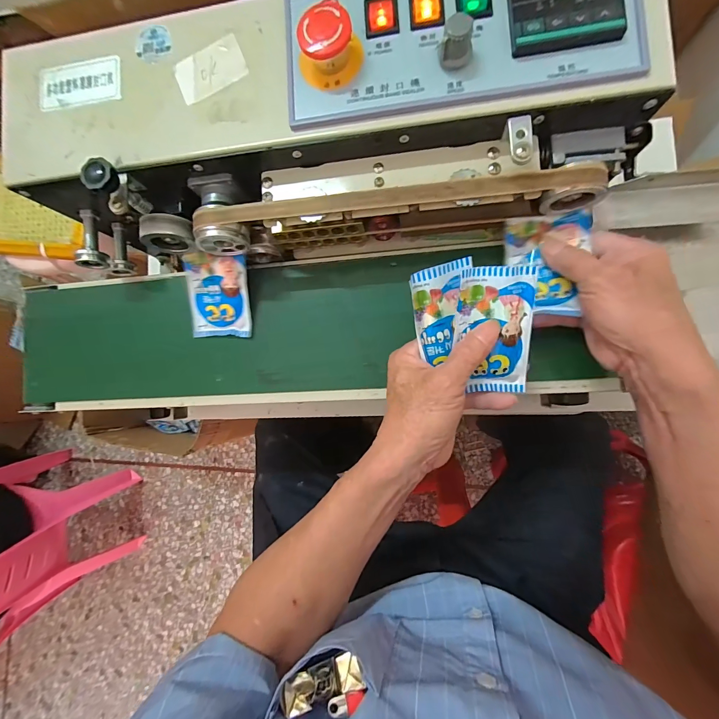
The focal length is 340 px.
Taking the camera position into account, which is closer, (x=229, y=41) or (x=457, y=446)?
(x=229, y=41)

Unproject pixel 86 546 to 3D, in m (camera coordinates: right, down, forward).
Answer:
(-1.063, 0.727, 1.317)

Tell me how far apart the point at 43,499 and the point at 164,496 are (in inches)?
14.06

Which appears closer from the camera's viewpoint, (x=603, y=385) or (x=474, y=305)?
(x=474, y=305)

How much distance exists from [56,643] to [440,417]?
77.71 inches

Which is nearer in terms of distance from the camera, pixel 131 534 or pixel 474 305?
pixel 474 305

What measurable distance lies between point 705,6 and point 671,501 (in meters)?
1.262

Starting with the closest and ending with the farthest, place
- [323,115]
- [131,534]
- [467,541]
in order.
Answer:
[323,115]
[467,541]
[131,534]

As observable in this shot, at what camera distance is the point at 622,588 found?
1.842 feet

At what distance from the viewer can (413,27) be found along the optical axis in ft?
0.830

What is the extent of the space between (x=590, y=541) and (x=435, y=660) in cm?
37.9

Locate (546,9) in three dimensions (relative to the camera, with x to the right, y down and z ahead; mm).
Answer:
(128, -240, 232)

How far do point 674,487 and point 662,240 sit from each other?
219 mm

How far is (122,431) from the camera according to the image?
0.919 m

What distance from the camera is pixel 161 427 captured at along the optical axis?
3.370 ft

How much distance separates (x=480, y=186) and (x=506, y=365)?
0.144m

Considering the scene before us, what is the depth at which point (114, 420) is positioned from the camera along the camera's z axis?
90.0cm

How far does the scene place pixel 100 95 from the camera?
0.965ft

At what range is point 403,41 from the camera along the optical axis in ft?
0.831

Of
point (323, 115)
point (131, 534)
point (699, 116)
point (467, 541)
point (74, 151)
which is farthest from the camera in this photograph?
point (131, 534)

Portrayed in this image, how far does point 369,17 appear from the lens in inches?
10.07

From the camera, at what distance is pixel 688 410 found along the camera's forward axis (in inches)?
8.91

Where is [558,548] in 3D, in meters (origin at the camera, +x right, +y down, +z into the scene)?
(0.275, 0.261, 0.468)
